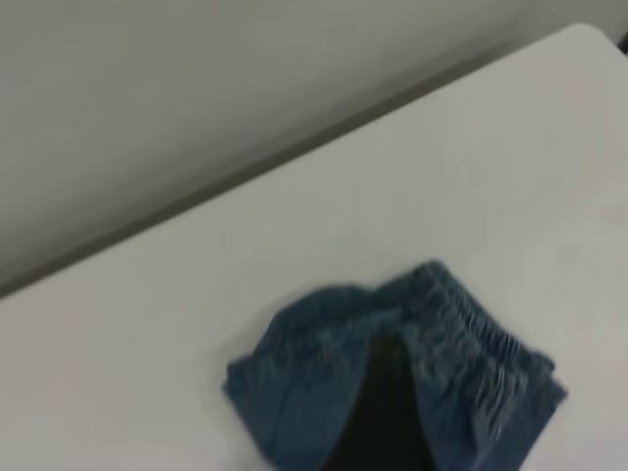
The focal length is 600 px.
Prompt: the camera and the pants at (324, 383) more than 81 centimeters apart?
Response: Nope.

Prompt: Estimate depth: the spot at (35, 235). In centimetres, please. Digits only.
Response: 66.3

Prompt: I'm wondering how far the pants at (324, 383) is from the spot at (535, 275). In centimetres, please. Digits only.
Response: 27.0

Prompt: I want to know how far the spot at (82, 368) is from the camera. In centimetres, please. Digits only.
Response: 59.4

